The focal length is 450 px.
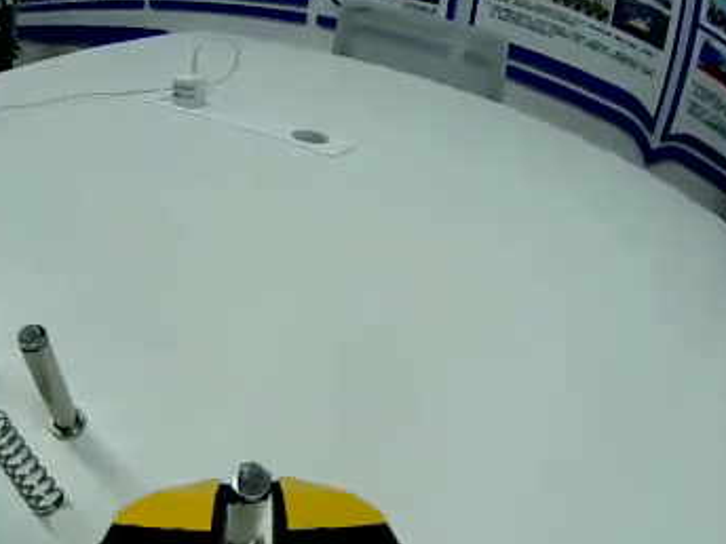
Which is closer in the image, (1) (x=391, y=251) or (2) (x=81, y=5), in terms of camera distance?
(1) (x=391, y=251)

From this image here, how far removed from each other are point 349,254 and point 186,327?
0.126 metres

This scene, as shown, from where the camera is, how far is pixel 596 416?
0.232m

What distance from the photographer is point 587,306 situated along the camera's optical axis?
1.058ft

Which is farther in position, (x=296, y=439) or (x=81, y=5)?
(x=81, y=5)

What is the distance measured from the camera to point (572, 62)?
1.682 m

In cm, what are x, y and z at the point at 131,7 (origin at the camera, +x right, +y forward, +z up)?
(-147.5, 237.2, 187.0)

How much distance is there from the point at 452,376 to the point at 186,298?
153 millimetres

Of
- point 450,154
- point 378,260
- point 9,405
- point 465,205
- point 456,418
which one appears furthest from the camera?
point 450,154

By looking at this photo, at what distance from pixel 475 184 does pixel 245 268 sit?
0.952 feet

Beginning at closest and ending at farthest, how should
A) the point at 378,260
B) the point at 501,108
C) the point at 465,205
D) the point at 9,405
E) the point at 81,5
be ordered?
the point at 9,405
the point at 378,260
the point at 465,205
the point at 501,108
the point at 81,5

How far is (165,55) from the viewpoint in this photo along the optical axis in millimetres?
746

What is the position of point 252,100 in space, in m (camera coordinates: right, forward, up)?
(-0.140, 0.552, 0.232)

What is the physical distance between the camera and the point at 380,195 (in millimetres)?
389

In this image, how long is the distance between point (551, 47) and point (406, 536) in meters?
2.066

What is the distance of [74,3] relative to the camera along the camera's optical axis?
98.31 inches

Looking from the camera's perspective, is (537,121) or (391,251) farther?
(537,121)

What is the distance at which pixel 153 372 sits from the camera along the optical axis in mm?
189

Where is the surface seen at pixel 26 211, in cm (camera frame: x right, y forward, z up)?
(-24.9, 26.3, 4.7)

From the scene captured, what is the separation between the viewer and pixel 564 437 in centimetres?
21.5

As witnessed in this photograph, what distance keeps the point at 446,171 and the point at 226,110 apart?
271 mm

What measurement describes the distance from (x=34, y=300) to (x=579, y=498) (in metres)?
0.312

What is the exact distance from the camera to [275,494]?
0.347 feet
